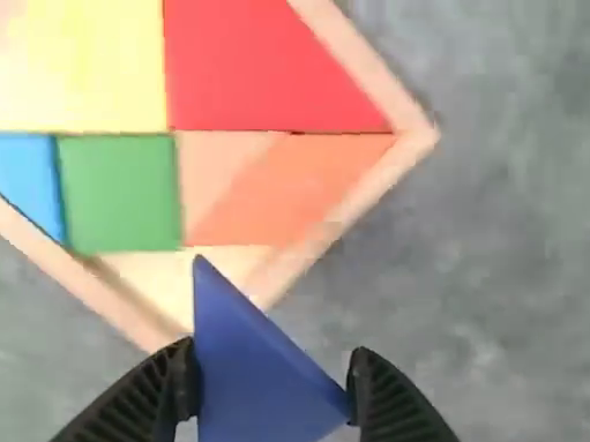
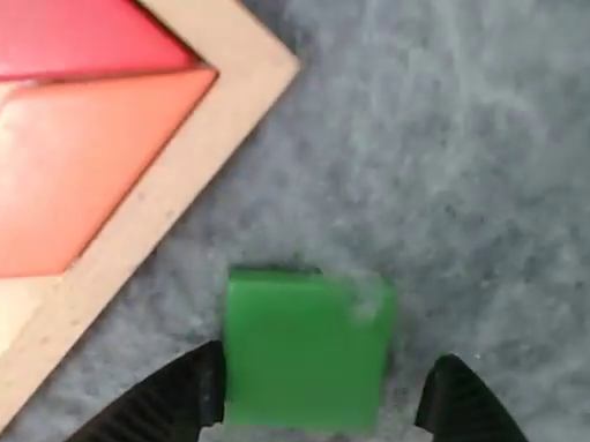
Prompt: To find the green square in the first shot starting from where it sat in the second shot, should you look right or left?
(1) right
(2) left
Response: (2)

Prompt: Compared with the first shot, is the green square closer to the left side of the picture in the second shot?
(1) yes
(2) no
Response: (2)

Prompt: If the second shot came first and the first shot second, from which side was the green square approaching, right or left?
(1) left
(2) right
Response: (2)

